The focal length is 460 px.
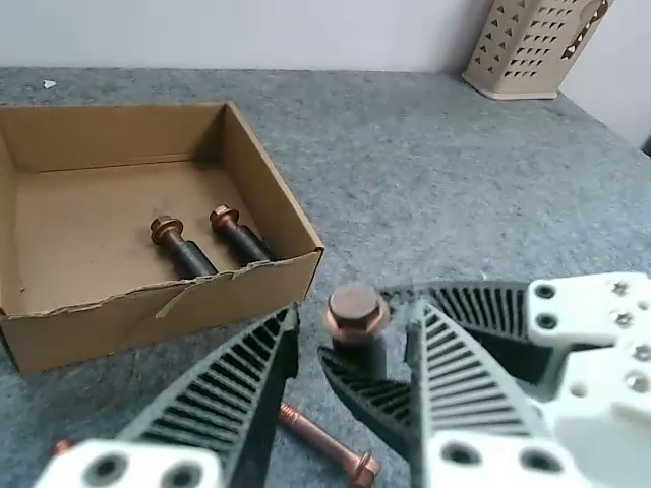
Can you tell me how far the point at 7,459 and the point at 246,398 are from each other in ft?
0.539

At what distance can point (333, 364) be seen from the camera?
14.7 centimetres

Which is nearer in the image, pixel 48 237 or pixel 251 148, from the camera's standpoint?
pixel 48 237

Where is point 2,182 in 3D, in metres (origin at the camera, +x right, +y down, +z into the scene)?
(-0.186, -0.035, 0.264)

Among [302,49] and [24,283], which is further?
[302,49]

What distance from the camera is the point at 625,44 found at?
2.380 feet

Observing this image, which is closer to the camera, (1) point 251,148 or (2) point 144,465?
(2) point 144,465

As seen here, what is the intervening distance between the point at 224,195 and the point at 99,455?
0.915ft

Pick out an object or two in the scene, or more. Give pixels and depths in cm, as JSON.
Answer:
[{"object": "grey carpet", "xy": [426, 173], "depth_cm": 43.8}, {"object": "loose copper bolt", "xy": [327, 443], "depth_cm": 22.2}]

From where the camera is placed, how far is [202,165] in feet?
1.180

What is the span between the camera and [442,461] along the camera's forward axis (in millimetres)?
76

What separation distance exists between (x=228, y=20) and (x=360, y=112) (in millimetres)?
160

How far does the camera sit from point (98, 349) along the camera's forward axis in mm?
226

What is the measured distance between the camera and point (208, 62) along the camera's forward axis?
47.5 cm

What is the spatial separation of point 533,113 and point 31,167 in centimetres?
57.5

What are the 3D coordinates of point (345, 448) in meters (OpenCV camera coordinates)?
(0.009, 0.099, 0.222)

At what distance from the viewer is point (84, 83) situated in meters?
0.404

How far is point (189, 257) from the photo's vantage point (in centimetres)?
27.1
